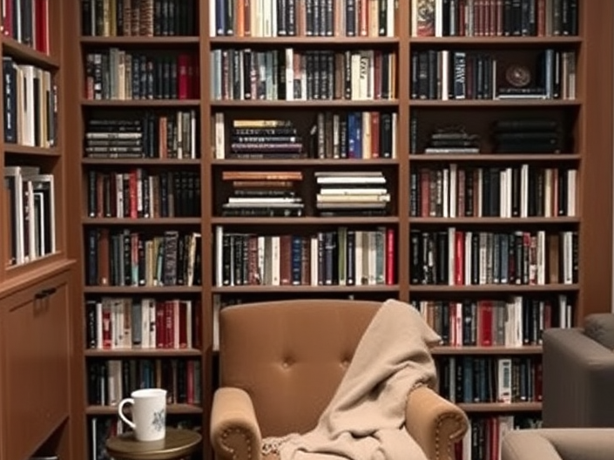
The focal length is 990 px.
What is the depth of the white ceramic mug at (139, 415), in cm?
314.3
